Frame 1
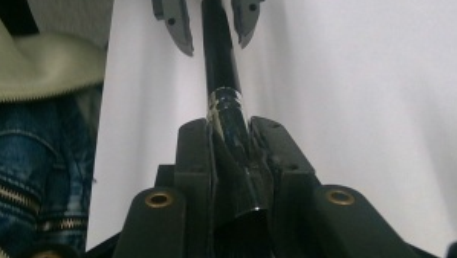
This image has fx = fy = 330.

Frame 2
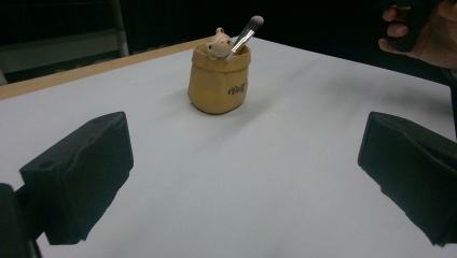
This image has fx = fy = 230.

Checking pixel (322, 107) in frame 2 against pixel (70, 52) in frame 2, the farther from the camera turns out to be pixel (70, 52) in frame 2.
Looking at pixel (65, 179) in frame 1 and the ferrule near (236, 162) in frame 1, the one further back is pixel (65, 179) in frame 1.
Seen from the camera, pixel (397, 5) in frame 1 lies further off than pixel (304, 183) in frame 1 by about 21.4 cm.
